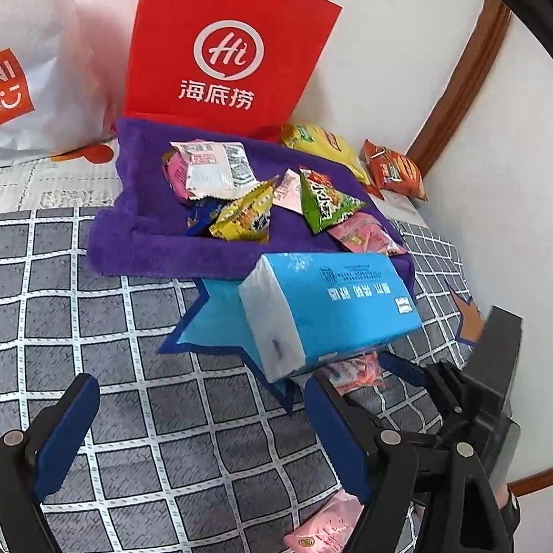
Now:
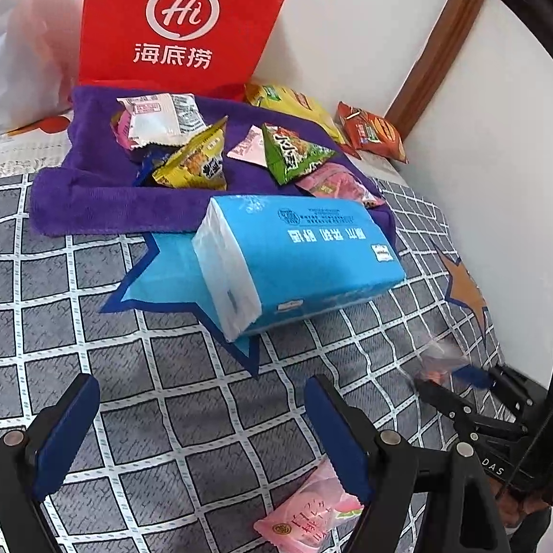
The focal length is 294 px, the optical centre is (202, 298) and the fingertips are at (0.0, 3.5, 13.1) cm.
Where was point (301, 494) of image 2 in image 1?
[324, 512]
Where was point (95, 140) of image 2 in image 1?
[145, 180]
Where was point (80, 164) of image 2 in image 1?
[136, 208]
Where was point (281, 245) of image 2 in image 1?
[323, 303]
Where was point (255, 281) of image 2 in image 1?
[300, 335]
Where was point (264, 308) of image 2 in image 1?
[307, 360]
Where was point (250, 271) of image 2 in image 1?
[297, 326]
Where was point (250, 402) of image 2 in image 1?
[285, 435]
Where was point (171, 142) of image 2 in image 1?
[225, 196]
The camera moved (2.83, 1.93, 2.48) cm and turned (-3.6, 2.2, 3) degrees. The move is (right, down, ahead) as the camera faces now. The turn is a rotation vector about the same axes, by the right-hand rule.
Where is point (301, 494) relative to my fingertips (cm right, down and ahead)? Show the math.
In image 1: (324, 512)
Lens distortion: too large to triangulate
Estimated depth ≈ 14.4 cm
Right of the camera ≈ 6.1 cm
Down from the camera ≈ 12.0 cm
Offset = (right, down, depth) - fingertips = (6.1, 12.0, 14.4) - (0.0, 3.5, 13.1) = (6.1, 8.5, 1.3) cm
Would closing now pinch that exact spot? no
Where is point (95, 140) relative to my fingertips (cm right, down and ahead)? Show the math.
In image 1: (145, 180)
Lens distortion: too large to triangulate
Estimated depth ≈ 23.5 cm
Right of the camera ≈ -10.1 cm
Down from the camera ≈ -14.9 cm
Offset = (right, down, depth) - fingertips = (-10.1, -14.9, 23.5) - (0.0, 3.5, 13.1) = (-10.1, -18.4, 10.4) cm
Would closing now pinch that exact spot? no
